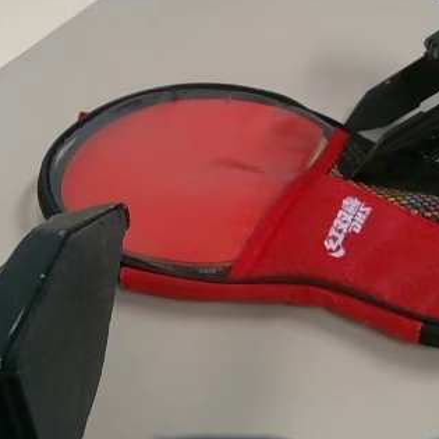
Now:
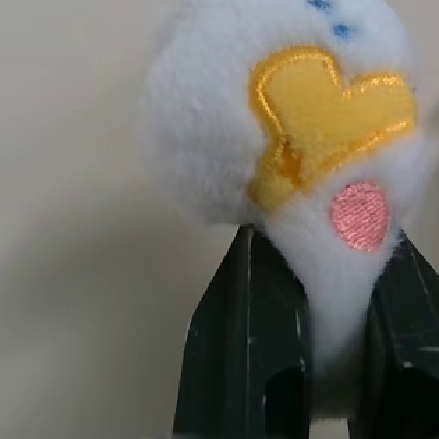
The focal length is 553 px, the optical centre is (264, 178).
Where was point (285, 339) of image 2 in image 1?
on the gripper
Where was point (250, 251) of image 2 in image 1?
on the gripper
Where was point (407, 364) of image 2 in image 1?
on the gripper
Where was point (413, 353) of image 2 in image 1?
on the gripper
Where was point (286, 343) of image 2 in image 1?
on the gripper
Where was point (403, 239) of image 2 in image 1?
on the gripper
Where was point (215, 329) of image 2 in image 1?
on the gripper
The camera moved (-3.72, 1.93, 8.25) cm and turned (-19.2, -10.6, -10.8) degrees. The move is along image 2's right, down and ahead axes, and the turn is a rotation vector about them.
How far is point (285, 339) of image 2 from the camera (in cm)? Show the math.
In image 1: it moves with the camera, so can't triangulate
Depth: about 6.2 cm
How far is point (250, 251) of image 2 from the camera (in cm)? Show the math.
In image 1: it moves with the camera, so can't triangulate
Depth: about 7.4 cm
